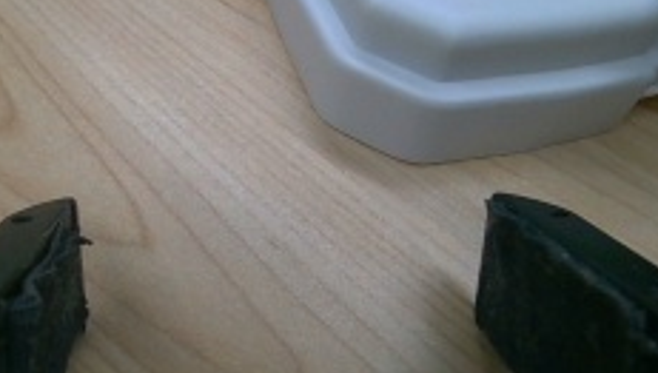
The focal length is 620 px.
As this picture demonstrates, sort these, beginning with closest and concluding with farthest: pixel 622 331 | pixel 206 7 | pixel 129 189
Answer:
pixel 622 331
pixel 129 189
pixel 206 7

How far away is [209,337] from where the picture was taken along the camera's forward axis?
0.10 metres

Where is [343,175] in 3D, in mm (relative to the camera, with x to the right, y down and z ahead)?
(2, -2, 122)

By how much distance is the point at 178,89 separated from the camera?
5.01 inches

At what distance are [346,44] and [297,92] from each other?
0.066ft

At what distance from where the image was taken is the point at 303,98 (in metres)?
0.13

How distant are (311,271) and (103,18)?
2.98 inches

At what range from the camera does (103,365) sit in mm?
97

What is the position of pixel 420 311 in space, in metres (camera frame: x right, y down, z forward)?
(0.015, 0.022, 0.110)

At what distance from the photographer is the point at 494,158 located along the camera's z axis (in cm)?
12.9

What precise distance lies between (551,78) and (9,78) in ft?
0.35

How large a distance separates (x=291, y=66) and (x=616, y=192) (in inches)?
2.70

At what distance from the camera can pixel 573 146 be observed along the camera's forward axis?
0.13 metres

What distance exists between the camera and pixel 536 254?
0.08m

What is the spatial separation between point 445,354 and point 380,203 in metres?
0.03

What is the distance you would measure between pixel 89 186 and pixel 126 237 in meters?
0.01

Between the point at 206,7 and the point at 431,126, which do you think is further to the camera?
the point at 206,7

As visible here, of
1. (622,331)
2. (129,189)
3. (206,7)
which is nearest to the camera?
(622,331)

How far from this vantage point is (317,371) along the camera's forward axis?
10.2cm

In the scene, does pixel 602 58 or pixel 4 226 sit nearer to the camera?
pixel 4 226

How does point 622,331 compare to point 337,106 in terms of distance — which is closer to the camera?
point 622,331

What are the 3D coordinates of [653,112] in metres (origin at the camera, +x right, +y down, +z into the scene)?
(0.067, -0.015, 0.141)

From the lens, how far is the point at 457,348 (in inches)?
4.23
